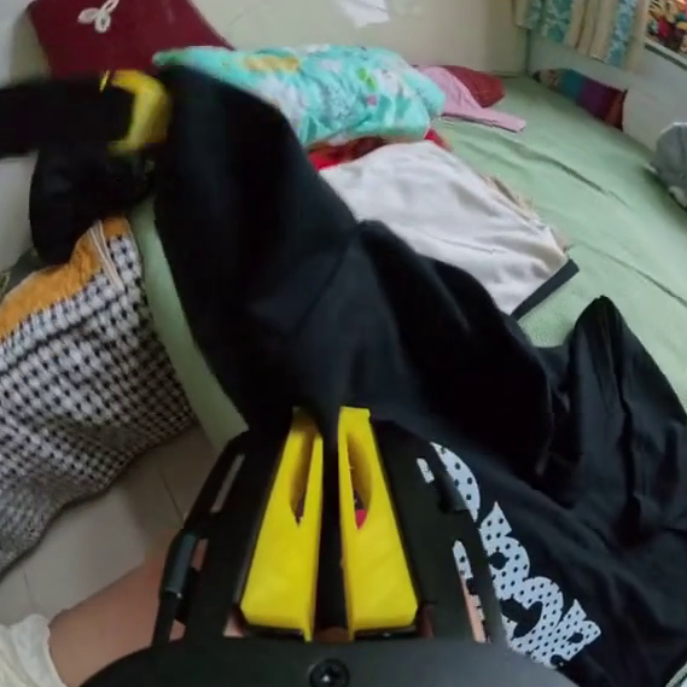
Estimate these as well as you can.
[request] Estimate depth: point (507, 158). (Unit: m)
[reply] Approx. 0.731 m
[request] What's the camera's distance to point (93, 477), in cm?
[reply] Approx. 71.2 cm
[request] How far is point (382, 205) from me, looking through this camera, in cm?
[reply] Approx. 38.8 cm
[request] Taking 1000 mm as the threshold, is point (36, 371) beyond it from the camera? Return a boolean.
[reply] False
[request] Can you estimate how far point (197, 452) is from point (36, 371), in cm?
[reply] Approx. 47.6 cm
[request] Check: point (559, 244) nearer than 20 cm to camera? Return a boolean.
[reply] False
